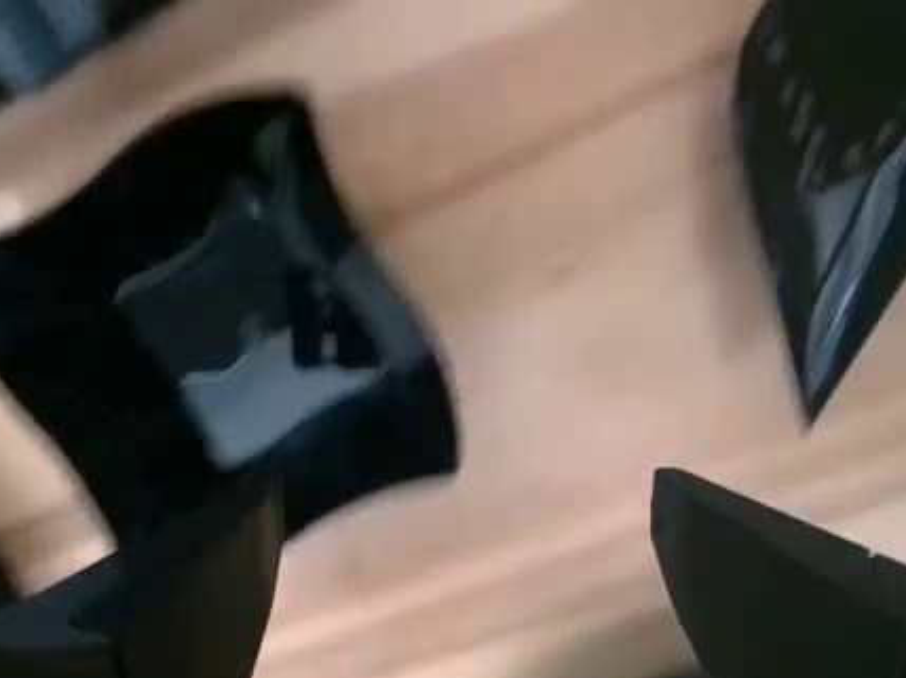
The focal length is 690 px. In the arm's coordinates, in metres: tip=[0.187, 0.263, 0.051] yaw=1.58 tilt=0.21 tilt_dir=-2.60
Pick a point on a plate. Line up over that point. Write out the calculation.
Plate: at (205, 362)
Where the gripper would land: (479, 420)
Error right in the picture ~ -0.067 m
Error up in the picture ~ 0.016 m
Picture right, in the arm's axes = (cos(yaw), sin(yaw)) = (cos(1.58), sin(1.58)) = (-0.009, 1.000)
Picture up, in the arm's axes = (-sin(yaw), cos(yaw)) = (-1.000, -0.009)
Move = error right * picture right + error up * picture up = -0.067 * (-0.009, 1.000) + 0.016 * (-1.000, -0.009) = (-0.015, -0.067) m
Target = tip + move = (0.187, 0.263) + (-0.015, -0.067) = (0.172, 0.196) m
Distance to move = sqrt((-0.015)**2 + (-0.067)**2) = 0.069 m
Already lined up (within 0.02 m)? 0.069 >= 0.02, so no
